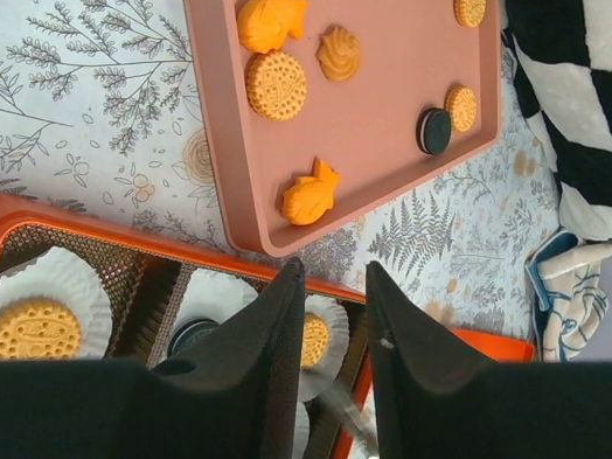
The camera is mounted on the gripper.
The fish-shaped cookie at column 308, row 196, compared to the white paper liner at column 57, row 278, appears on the right side in the image.
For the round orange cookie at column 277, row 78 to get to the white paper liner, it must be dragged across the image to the left.
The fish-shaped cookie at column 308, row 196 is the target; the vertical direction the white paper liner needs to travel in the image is up.
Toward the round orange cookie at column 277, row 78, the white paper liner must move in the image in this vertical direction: up.
